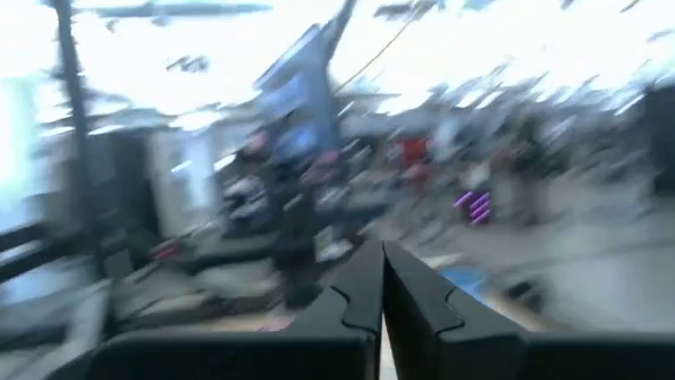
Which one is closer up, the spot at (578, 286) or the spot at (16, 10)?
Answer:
the spot at (578, 286)
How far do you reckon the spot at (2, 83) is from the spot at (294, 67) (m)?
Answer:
roughly 3.5 m
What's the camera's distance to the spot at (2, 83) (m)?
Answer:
roughly 3.3 m
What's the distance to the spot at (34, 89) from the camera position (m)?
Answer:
roughly 3.4 m
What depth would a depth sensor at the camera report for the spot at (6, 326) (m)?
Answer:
roughly 0.7 m
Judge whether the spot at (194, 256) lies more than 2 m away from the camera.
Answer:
no
